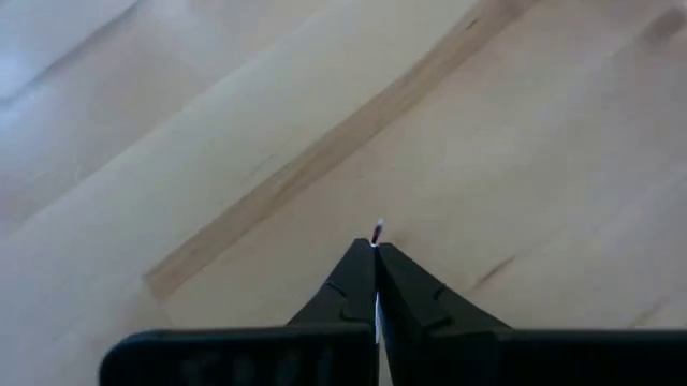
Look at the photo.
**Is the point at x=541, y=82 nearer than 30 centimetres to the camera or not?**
yes

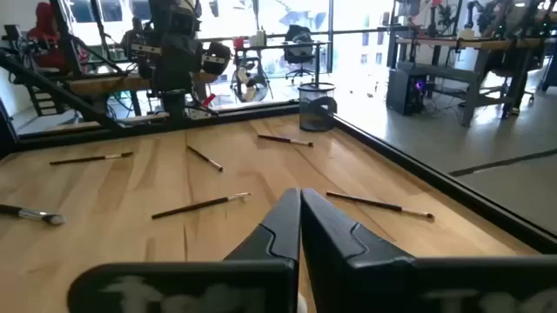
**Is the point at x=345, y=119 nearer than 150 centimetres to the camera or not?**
yes

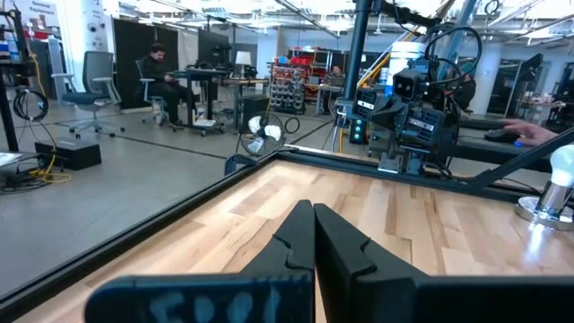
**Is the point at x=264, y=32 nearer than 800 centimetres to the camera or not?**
yes

